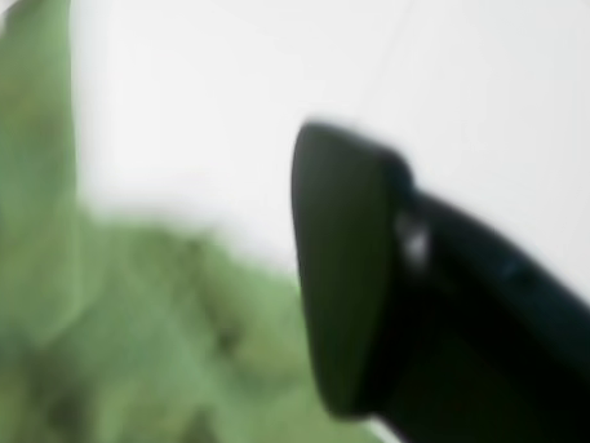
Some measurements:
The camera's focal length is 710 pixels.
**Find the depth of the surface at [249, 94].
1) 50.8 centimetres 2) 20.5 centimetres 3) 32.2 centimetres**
3)

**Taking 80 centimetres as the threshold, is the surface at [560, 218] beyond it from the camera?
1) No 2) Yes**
1)

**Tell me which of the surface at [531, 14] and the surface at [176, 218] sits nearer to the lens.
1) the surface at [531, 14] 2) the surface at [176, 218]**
2)

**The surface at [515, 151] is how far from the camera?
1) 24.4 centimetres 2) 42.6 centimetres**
2)

